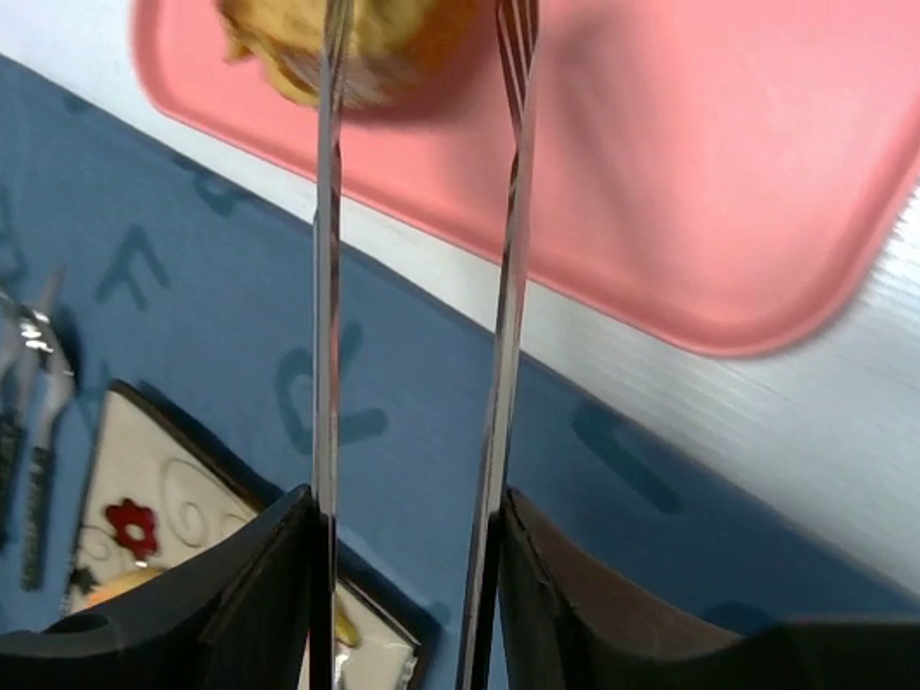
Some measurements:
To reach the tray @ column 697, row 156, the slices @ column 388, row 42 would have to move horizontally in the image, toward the right.
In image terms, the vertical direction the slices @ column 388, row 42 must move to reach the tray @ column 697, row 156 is down.
